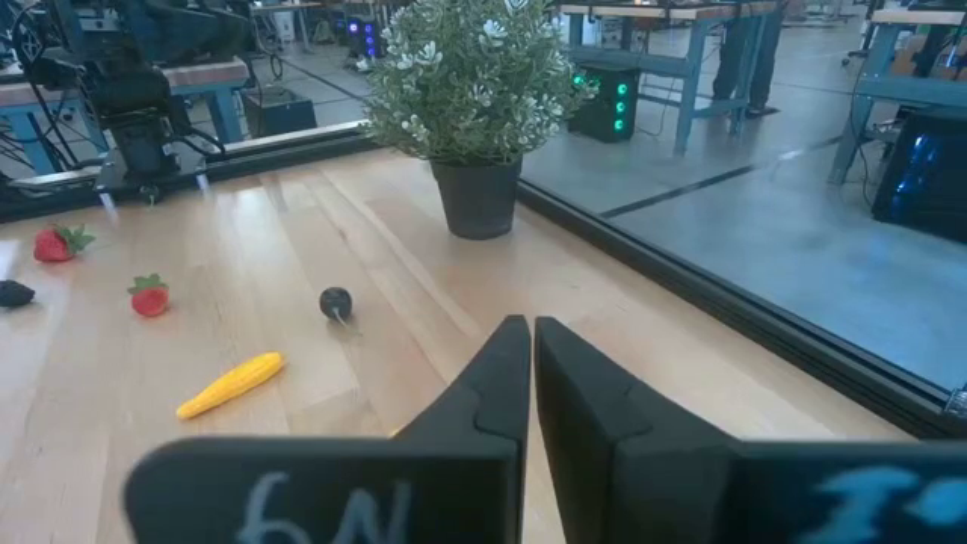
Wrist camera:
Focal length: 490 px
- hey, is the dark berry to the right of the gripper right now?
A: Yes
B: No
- B: No
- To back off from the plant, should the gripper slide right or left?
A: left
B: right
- B: right
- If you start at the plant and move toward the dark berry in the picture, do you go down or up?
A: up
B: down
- B: down
